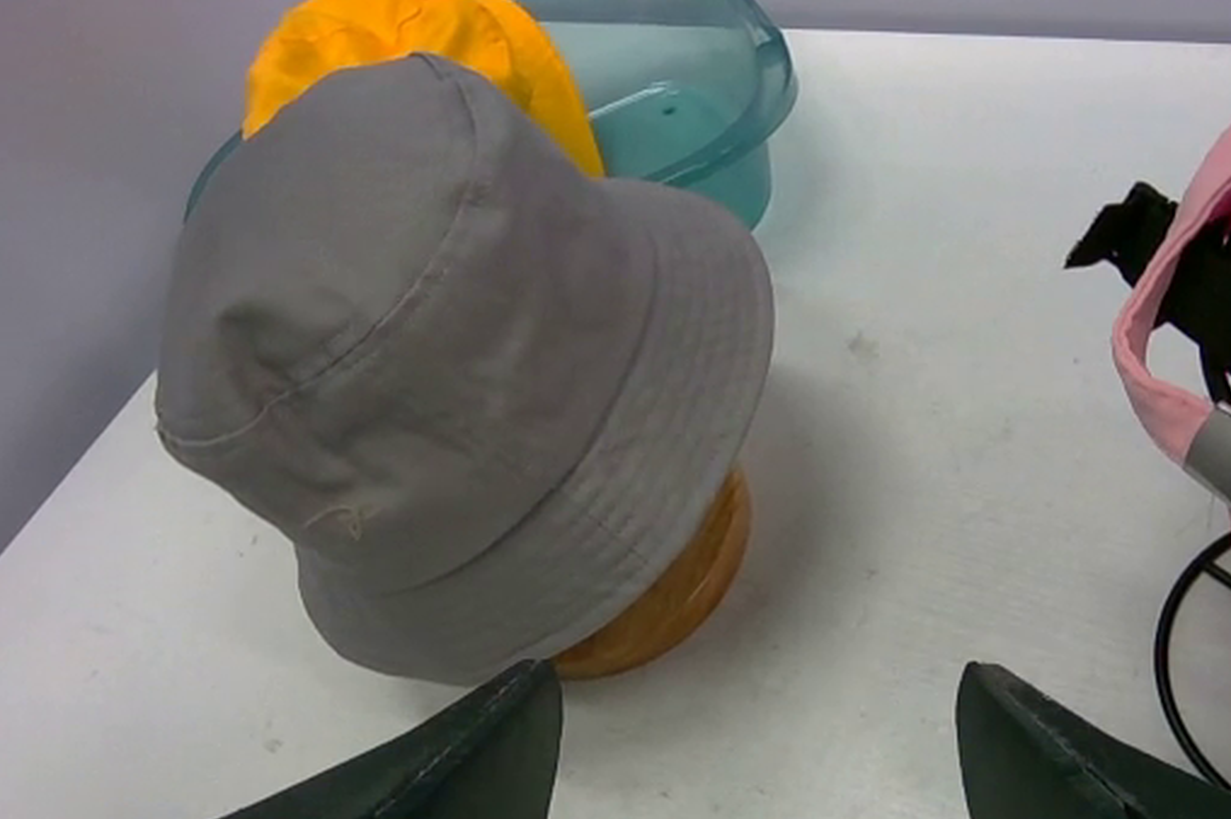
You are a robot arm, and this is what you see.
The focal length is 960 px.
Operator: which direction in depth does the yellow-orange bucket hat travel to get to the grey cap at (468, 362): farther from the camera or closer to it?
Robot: Closer.
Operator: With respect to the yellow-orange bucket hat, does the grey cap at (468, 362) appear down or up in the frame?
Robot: Down.
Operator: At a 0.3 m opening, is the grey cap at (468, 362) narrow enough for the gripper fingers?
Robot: Yes.
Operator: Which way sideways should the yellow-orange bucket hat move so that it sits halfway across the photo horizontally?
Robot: Right.
